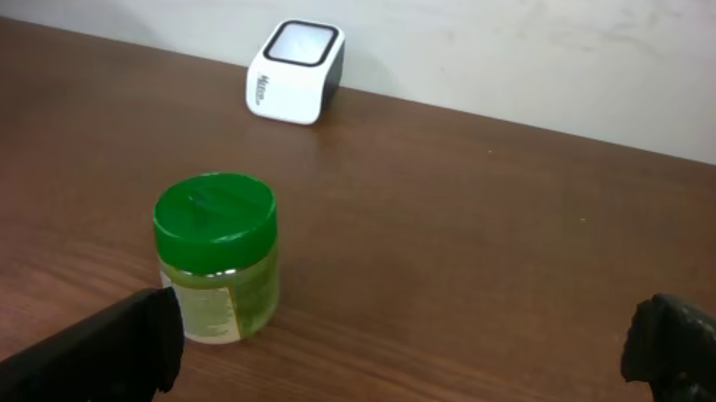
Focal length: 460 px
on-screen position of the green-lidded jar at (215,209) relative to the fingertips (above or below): above
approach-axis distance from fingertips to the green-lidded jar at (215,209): 5.8 in
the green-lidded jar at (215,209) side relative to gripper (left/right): left
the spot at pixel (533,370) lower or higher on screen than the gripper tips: lower
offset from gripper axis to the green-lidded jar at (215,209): 4.1 in left, 2.6 in down
